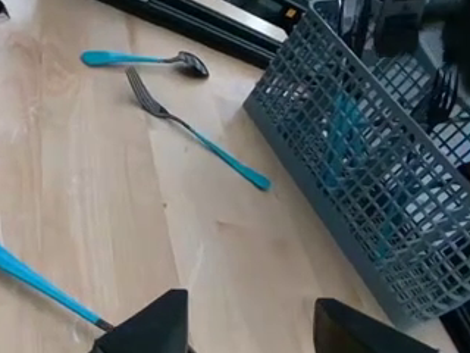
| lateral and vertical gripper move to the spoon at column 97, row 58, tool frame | 12 cm to the left, then 4 cm up |
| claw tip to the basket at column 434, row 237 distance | 34 cm |
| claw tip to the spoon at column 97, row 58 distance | 40 cm |
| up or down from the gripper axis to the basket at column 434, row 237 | down |
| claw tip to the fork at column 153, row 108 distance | 36 cm |
